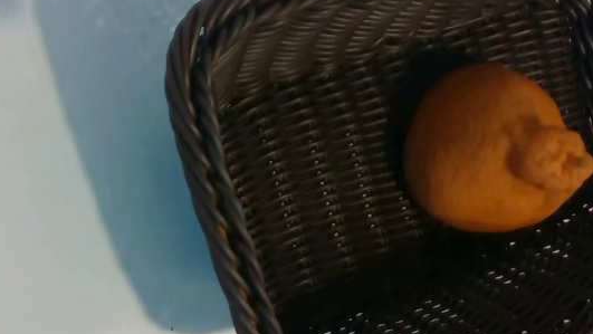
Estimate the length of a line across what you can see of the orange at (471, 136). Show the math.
Real span ≈ 9.4 cm
Edge pixels: (427, 92), (550, 215)
Span in pixels = √((550 − 427)² + (215 − 92)²) = 174 px
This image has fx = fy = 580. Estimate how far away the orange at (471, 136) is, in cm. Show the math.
Depth = focal length × real span ÷ span in pixels = 580 × 9.4 ÷ 174 = 31.3 cm
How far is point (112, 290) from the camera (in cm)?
31.9
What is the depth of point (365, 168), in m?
0.35
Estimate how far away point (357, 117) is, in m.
0.34
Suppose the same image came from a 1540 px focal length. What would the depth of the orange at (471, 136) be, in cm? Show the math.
Depth = focal length × real span ÷ span in pixels = 1540 × 9.4 ÷ 174 = 83.2 cm
